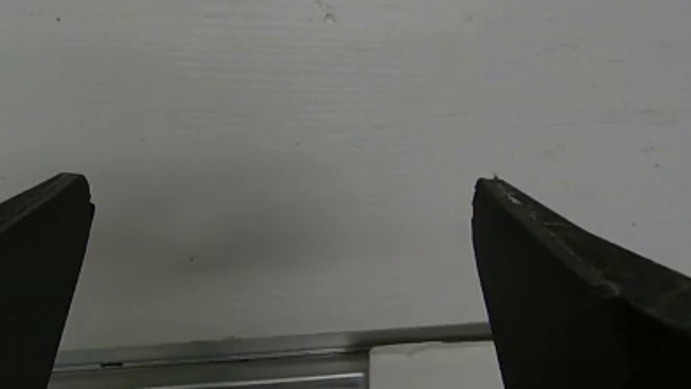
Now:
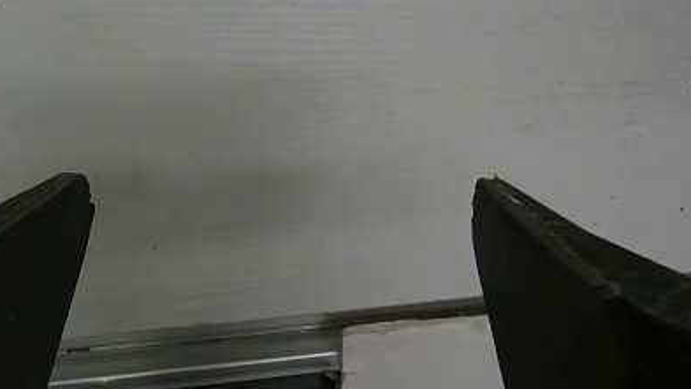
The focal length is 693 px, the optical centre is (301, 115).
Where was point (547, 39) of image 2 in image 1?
[566, 68]
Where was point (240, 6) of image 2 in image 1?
[279, 30]
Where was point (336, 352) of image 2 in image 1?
[363, 373]
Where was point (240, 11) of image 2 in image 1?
[279, 35]
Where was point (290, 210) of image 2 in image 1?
[322, 227]
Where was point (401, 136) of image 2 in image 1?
[428, 158]
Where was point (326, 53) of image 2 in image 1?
[358, 76]
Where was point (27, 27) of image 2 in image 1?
[85, 44]
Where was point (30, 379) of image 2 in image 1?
on the gripper
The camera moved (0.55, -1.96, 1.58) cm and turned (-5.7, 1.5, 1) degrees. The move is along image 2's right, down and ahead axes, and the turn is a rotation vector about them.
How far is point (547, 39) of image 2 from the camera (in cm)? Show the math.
In image 1: (566, 68)
Lens distortion: small
With the camera's turn undone = (566, 68) rotated by (5.7, -1.5, -1) degrees = (547, -6)
Parallax in y = -6 - 39 = -45 px
Pixels from centre = -6 - 115 = -121 px
Depth = (focal length · move down - pixels from centre · move ahead) / parallax = (693 · (-1.96) - (-121) · 1.58) / (-45) = (-1358.28 - (-191.18)) / (-45) = -1167.1 / (-45) = 25.9 cm
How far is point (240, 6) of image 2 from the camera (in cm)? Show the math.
In image 1: (279, 30)
Lens distortion: small
With the camera's turn undone = (279, 30) rotated by (5.7, -1.5, -1) degrees = (258, -41)
Parallax in y = -41 - 6 = -47 px
Pixels from centre = -41 - 115 = -156 px
Depth = (focal length · move down - pixels from centre · move ahead) / parallax = (693 · (-1.96) - (-156) · 1.58) / (-47) = (-1358.28 - (-246.48)) / (-47) = -1111.8 / (-47) = 23.7 cm
